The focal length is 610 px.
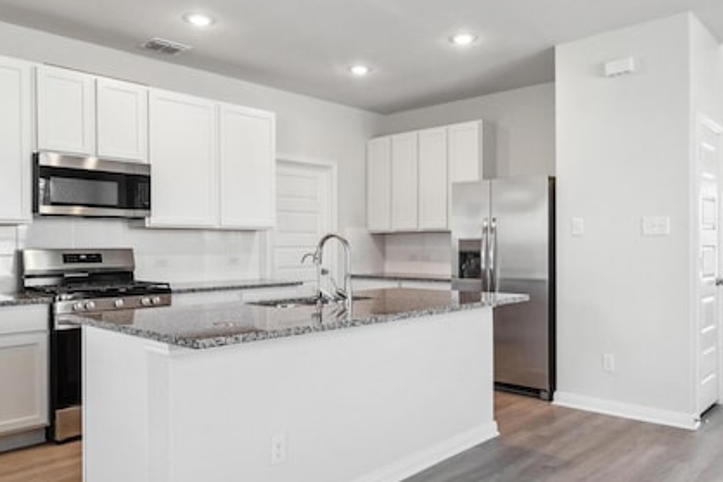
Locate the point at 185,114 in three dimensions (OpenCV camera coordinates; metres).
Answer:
(-1.29, -0.93, 4.57)

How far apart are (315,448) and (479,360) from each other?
1.30 meters

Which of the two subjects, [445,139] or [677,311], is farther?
[445,139]

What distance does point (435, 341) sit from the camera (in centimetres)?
313

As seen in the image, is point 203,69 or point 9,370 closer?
point 9,370

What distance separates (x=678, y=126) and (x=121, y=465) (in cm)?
361

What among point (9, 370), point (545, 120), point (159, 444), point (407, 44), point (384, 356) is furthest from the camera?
point (545, 120)

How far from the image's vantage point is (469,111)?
6.02 meters

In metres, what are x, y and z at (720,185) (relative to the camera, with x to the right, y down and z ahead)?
(2.54, -0.39, 4.26)

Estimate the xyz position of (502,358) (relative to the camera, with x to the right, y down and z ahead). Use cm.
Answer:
(111, 92, 471)

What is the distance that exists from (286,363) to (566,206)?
2739 millimetres

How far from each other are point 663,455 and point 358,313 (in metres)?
1.97

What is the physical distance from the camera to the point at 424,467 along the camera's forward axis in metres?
3.02

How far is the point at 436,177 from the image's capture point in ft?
18.9

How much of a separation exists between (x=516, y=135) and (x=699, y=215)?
6.80 ft

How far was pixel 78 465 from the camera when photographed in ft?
10.5

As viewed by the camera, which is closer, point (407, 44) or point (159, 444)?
point (159, 444)

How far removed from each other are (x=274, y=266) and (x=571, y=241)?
2.66 meters

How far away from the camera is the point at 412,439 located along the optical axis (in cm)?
299

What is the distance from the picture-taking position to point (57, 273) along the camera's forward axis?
160 inches

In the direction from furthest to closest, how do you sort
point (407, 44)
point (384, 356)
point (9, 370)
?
point (407, 44), point (9, 370), point (384, 356)

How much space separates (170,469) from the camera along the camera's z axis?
203 cm

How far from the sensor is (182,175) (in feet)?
15.0
